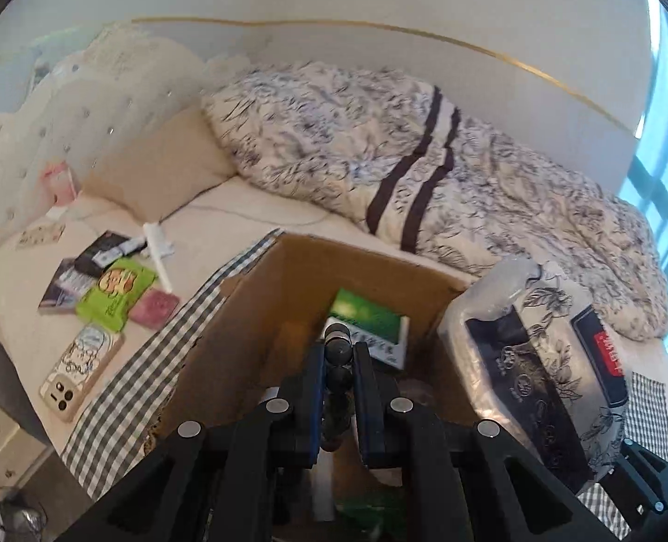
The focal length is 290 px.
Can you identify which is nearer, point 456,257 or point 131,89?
point 456,257

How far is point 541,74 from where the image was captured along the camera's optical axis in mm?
713

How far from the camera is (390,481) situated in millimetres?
215

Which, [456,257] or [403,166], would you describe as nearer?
[456,257]

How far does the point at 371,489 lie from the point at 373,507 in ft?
0.068

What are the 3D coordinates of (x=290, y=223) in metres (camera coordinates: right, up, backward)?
(-0.090, 0.098, -0.583)

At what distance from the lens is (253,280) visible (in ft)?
0.790

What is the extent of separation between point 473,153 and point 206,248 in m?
0.793

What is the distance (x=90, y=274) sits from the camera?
33.9 cm

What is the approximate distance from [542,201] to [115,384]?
3.276 ft

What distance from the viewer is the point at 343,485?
219 millimetres

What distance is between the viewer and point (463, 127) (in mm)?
758

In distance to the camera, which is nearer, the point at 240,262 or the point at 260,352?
the point at 260,352

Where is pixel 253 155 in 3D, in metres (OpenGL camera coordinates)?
(-0.200, 0.288, -0.655)

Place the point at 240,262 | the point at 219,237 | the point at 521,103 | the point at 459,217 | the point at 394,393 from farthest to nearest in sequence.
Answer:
the point at 521,103 > the point at 459,217 > the point at 219,237 > the point at 240,262 > the point at 394,393

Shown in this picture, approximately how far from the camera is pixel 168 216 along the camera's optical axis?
543 millimetres

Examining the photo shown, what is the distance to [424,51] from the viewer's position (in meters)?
0.880

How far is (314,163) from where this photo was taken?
61.8 centimetres

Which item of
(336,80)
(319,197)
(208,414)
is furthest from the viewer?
(336,80)

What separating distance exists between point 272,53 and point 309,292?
1.384 m

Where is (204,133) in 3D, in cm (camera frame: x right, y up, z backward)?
(-34.7, 37.2, -65.1)

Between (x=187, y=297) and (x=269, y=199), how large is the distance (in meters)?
0.344

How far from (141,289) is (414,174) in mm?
623
